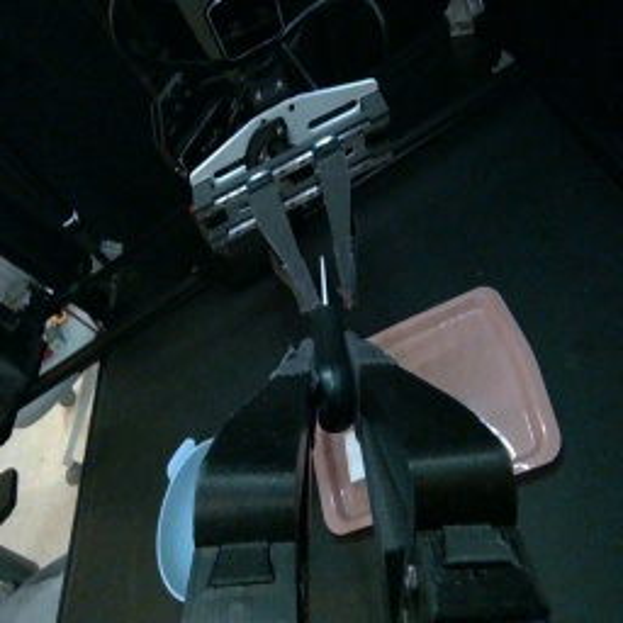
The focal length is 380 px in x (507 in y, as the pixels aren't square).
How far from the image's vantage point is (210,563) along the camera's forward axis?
0.070 meters

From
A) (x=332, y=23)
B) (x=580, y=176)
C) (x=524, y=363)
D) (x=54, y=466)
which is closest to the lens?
(x=524, y=363)

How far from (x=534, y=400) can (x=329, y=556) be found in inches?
8.08

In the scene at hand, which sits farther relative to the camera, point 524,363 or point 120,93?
point 120,93

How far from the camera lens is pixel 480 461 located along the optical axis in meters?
0.073

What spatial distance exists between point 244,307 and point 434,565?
1.625 feet

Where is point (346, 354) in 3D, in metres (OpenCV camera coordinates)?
(0.011, 0.011, 0.128)

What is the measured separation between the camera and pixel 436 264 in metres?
0.437

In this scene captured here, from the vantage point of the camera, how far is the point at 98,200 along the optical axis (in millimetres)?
677

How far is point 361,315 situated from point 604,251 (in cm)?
24.3

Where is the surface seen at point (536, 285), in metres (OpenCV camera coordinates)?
(0.219, -0.018, 0.373)

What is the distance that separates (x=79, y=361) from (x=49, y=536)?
988mm

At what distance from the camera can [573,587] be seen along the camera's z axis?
0.859ft

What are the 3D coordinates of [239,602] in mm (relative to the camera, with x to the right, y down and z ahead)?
(-13, 38, 66)

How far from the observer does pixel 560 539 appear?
27.7 centimetres

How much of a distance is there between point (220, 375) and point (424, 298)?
271 millimetres

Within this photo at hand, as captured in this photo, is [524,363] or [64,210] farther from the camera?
[64,210]

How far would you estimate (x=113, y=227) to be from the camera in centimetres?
71.2

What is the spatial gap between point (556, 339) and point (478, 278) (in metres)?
0.089

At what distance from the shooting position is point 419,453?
76mm

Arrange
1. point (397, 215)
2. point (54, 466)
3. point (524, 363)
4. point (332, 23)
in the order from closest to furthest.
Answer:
1. point (524, 363)
2. point (397, 215)
3. point (332, 23)
4. point (54, 466)

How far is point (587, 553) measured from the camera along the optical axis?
26.7cm

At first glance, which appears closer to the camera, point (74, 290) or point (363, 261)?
point (363, 261)
